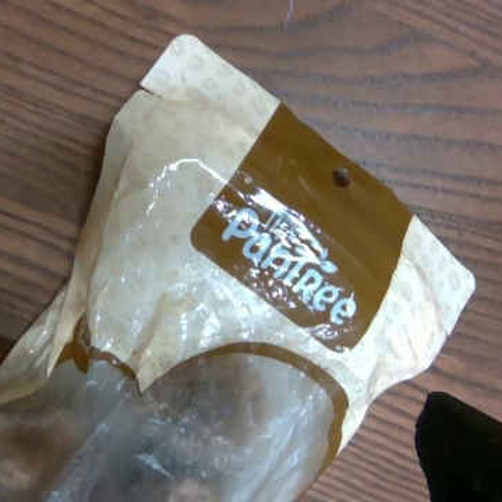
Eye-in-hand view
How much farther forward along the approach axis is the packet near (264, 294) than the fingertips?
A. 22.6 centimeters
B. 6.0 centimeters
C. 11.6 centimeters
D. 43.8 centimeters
B. 6.0 centimeters
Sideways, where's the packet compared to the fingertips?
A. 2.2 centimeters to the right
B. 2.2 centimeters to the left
A. 2.2 centimeters to the right
